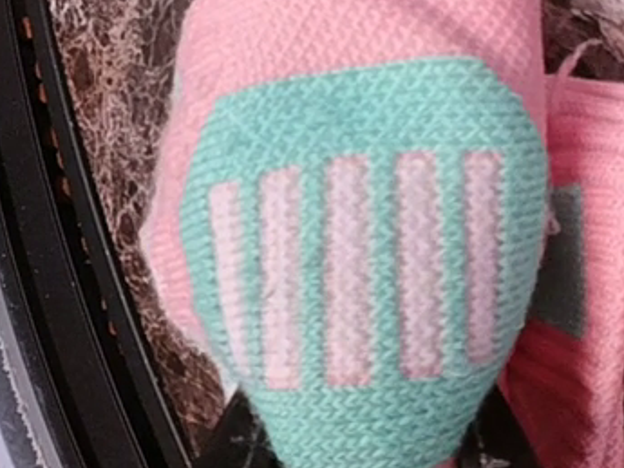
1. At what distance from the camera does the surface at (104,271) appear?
Close to 15.9cm.
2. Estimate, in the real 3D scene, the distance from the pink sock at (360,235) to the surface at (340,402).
About 1.8cm, straight-line.
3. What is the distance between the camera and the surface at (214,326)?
Close to 7.2cm.
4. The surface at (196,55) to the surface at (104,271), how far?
That's roughly 9.8cm.
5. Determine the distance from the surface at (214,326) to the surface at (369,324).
Straight line: 2.0cm.
